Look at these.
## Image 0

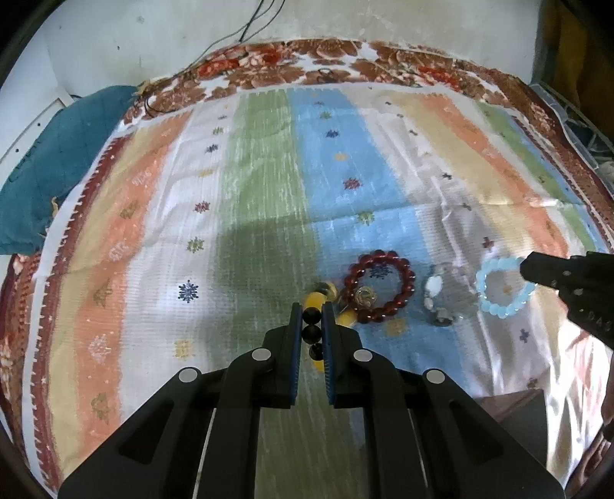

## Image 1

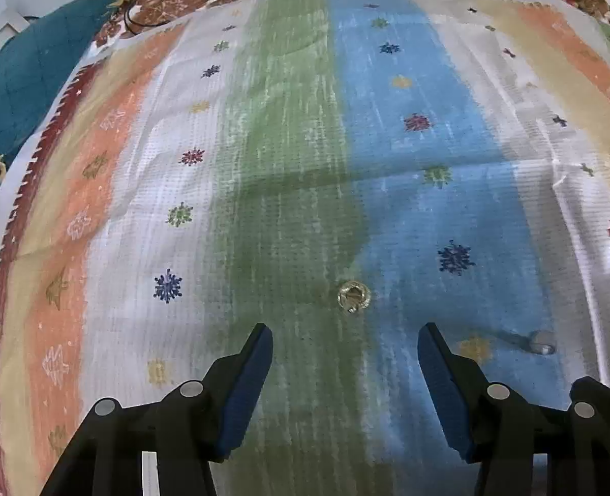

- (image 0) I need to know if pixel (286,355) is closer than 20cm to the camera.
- yes
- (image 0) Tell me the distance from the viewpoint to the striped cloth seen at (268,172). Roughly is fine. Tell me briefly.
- Its depth is about 29cm.
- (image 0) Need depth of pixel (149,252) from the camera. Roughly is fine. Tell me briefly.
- Roughly 23cm.
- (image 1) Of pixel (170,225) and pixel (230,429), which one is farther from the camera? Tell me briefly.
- I'd go with pixel (170,225).
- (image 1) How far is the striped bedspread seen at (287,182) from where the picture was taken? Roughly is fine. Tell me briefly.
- It's roughly 22cm from the lens.
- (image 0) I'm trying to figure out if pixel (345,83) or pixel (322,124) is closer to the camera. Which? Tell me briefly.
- Pixel (322,124), it seems.
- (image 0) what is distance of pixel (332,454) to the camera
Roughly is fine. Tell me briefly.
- Somewhere near 13cm.
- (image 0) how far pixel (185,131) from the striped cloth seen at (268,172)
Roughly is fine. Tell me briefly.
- About 24cm.
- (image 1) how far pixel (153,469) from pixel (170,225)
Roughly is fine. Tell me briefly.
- About 17cm.
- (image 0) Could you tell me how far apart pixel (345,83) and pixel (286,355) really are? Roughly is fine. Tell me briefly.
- My estimate is 59cm.
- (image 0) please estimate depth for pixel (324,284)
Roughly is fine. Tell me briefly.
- 21cm.
